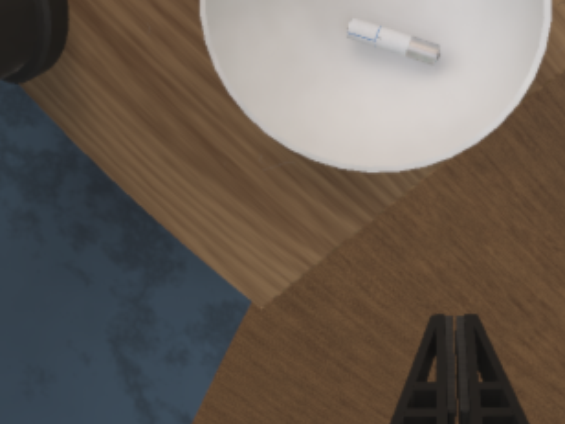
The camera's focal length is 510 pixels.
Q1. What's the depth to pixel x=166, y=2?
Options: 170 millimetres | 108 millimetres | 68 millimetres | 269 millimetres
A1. 269 millimetres

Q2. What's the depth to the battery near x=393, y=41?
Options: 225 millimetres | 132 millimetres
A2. 225 millimetres

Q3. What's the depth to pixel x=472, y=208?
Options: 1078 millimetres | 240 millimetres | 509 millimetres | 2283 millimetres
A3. 1078 millimetres

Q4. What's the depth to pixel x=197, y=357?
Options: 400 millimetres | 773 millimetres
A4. 400 millimetres

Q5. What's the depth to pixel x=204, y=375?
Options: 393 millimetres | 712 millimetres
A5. 393 millimetres

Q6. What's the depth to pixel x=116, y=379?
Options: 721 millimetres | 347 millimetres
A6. 347 millimetres

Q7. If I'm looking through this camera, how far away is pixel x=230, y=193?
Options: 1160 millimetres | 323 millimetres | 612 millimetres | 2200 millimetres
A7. 323 millimetres

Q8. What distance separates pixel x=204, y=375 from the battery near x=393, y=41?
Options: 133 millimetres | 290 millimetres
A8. 290 millimetres

